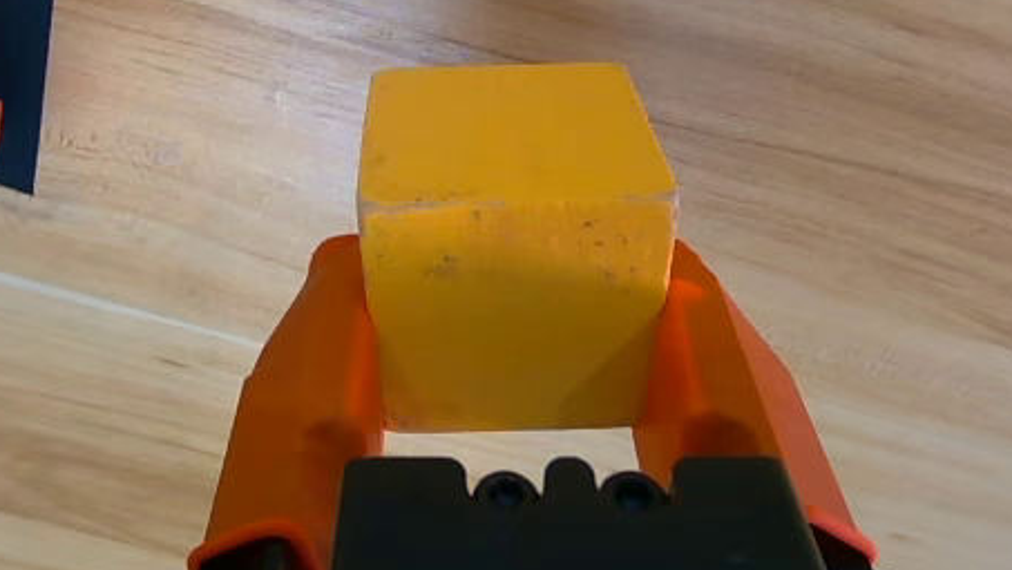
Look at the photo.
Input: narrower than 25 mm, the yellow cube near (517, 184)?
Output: nope
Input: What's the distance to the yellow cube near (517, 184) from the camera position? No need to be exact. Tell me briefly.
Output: Measured from the camera, the yellow cube near (517, 184) is 11 cm away.
